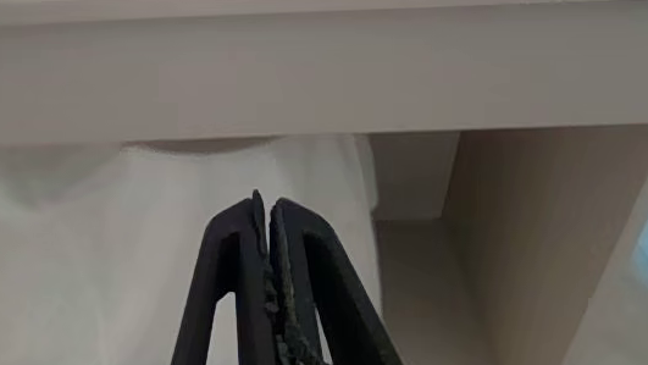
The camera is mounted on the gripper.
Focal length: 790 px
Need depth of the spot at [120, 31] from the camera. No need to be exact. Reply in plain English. I'd say 448 millimetres.
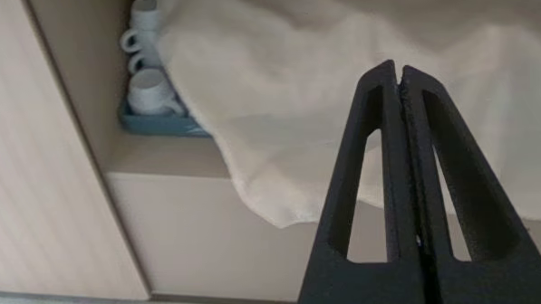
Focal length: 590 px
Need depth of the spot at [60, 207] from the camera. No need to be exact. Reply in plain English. I'd say 994 millimetres.
